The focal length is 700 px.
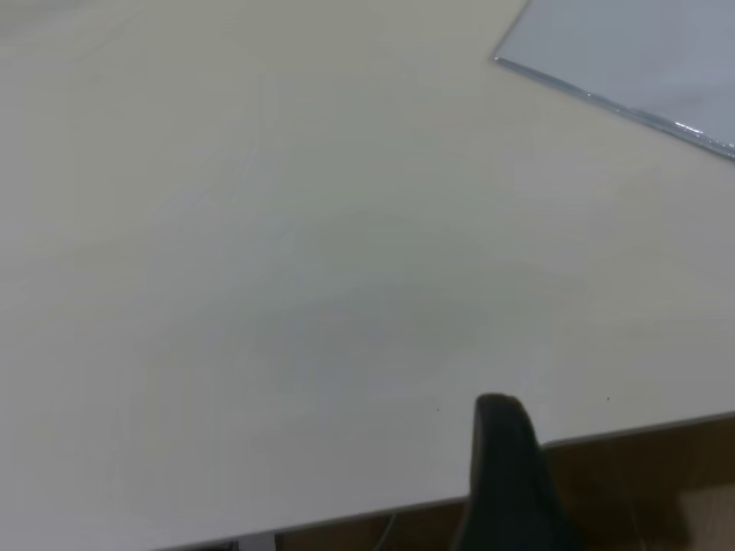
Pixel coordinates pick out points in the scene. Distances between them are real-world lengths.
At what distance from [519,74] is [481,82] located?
3.3 cm

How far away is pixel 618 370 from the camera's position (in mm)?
484

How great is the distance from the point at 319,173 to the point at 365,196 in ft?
0.141

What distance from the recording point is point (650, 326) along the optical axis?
0.495 meters

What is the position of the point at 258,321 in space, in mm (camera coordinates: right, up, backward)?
(-84, -28, -508)

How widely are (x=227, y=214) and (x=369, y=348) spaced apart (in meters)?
0.157

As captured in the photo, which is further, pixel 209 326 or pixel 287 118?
pixel 287 118

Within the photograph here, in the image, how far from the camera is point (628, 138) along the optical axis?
561 millimetres

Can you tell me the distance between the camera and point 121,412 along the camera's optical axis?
0.483 m

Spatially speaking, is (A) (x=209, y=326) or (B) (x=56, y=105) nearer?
(A) (x=209, y=326)

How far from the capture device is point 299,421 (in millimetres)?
476

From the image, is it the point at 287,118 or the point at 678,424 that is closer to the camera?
the point at 678,424

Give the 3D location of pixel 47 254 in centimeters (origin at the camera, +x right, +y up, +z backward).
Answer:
(-24.8, 2.3, -53.8)

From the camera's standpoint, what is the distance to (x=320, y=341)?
1.641ft

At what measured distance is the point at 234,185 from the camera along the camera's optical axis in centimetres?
55.9

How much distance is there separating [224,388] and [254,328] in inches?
1.86

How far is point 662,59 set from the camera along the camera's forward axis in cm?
59.0

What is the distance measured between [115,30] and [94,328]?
0.952 ft

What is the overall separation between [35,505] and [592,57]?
539 mm

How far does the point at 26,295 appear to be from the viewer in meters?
0.523

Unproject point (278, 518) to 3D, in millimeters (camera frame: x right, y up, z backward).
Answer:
(-62, -150, -451)
